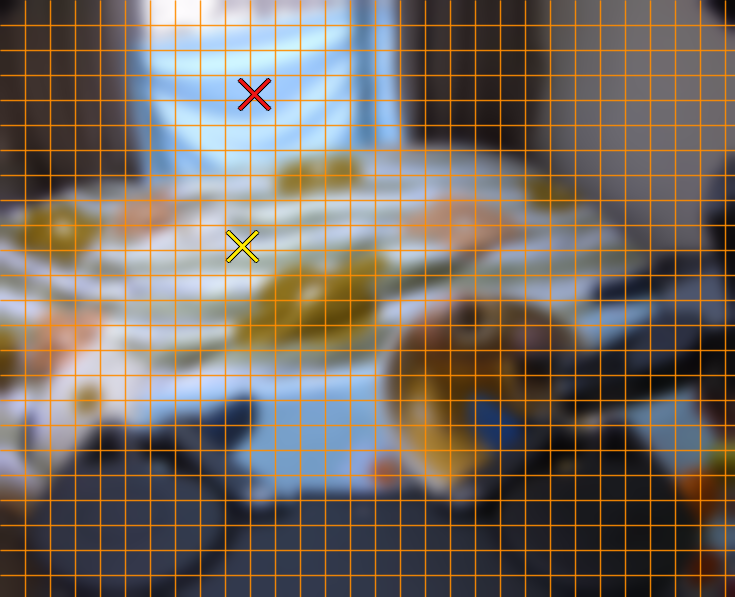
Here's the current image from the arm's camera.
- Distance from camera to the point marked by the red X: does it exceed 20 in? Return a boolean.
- True
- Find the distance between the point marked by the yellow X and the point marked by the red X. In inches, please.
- 32.7 in
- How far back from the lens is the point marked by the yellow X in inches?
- 29.9 in
